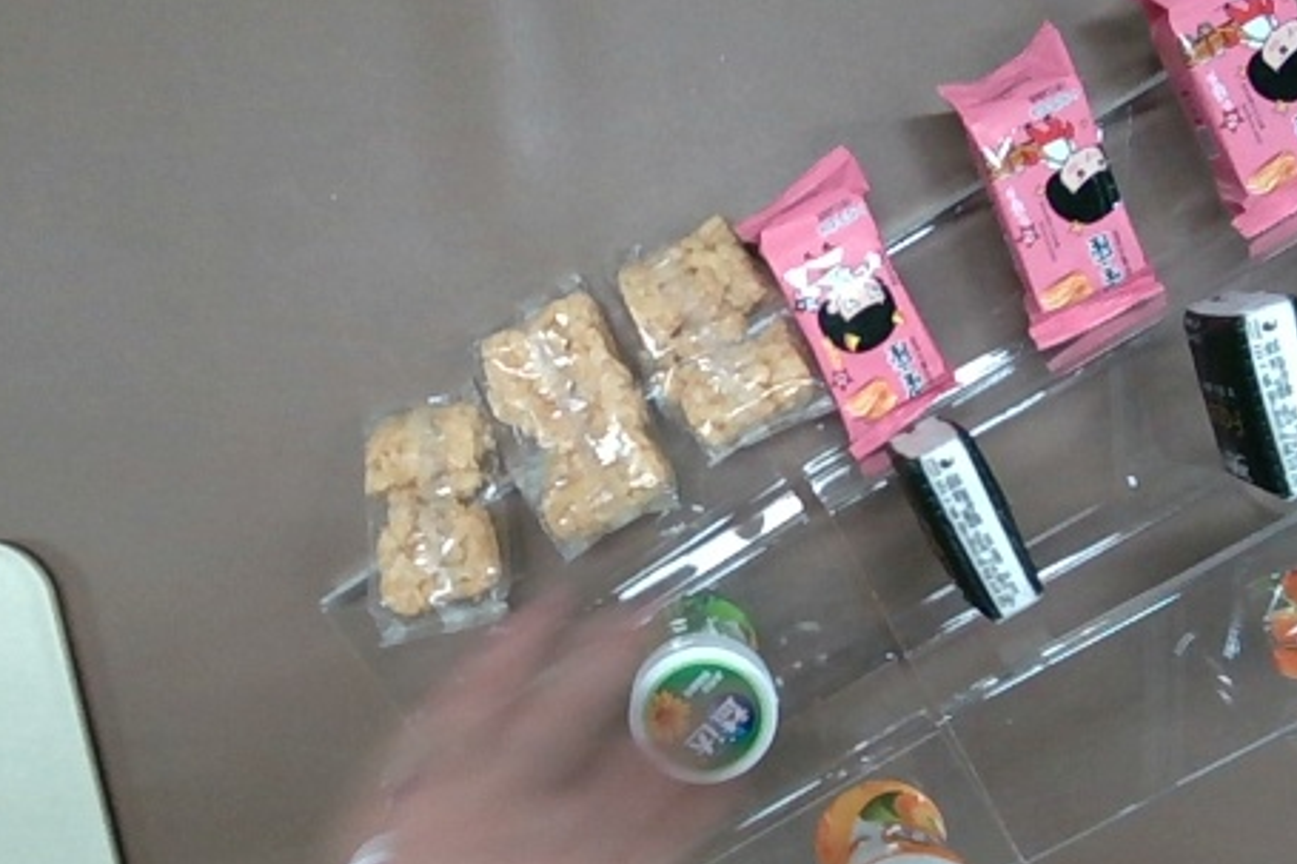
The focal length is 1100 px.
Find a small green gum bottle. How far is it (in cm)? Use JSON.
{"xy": [705, 688], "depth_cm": 40.6}
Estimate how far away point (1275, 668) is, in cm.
41.7
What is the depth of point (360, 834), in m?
0.607
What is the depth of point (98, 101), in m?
0.529
